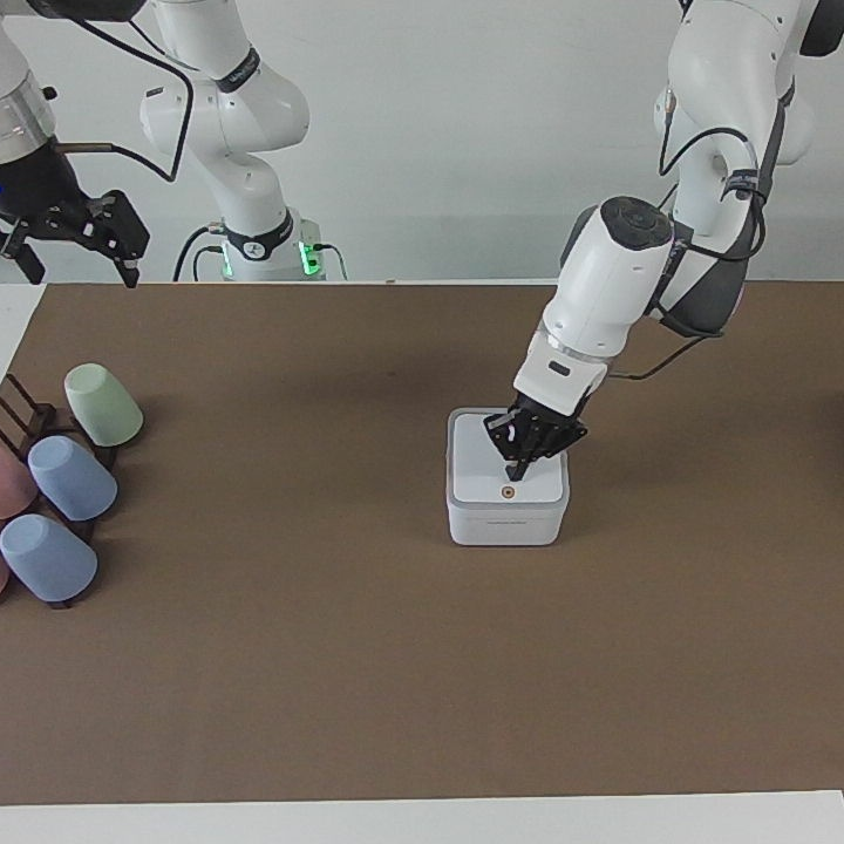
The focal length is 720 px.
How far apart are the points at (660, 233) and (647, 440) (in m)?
0.475
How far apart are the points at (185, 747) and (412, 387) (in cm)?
56.0
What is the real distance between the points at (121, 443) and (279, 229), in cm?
48.1
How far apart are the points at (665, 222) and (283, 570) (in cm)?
62.8
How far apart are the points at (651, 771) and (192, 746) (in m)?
0.511
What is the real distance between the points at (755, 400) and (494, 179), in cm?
101.1
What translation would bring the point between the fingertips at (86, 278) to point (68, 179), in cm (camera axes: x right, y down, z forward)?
4.6, -6.1, -10.8
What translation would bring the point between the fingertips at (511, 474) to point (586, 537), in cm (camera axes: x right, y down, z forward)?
10.3, 9.1, 8.5
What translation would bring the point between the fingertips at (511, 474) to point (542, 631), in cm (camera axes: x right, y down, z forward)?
3.8, 19.4, 0.8
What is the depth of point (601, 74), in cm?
161.7
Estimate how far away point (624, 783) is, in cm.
78.9
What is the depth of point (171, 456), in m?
1.022
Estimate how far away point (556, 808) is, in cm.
77.5
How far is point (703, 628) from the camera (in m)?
0.895
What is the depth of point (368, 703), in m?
0.832
